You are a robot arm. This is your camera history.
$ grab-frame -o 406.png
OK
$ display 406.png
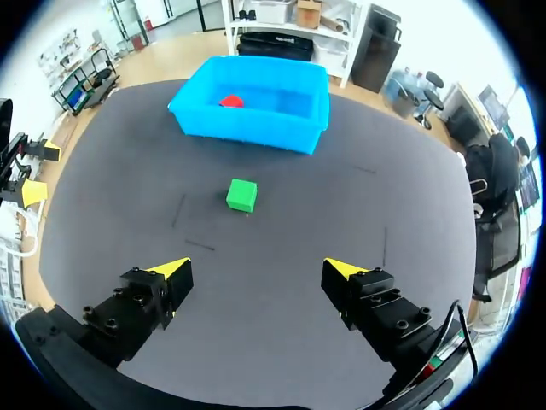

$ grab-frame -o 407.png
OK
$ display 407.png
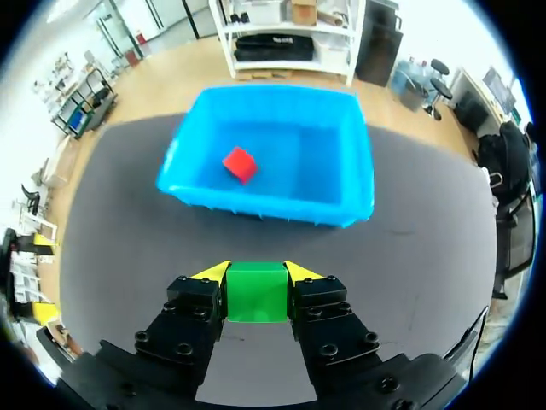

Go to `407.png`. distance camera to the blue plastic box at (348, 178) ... 8.1 in
